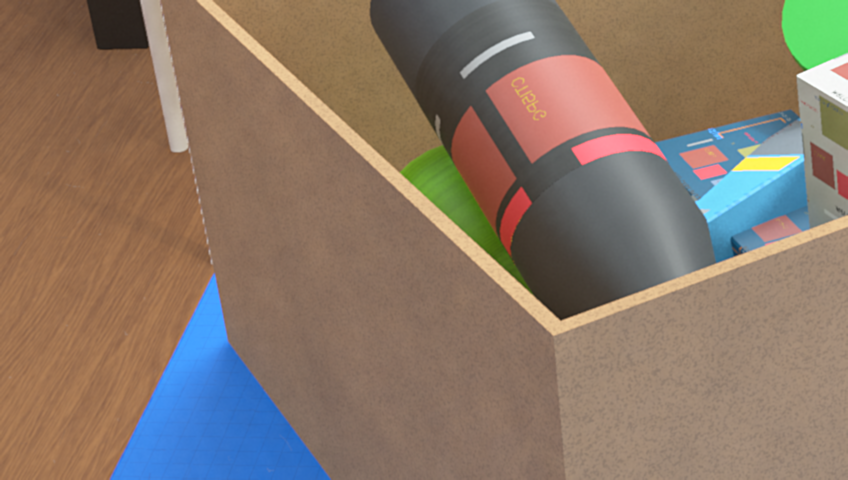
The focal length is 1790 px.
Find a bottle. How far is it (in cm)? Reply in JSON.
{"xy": [546, 148], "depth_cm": 56.9}
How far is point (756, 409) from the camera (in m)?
0.46
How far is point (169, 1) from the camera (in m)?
0.66
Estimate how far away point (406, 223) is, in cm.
49.1
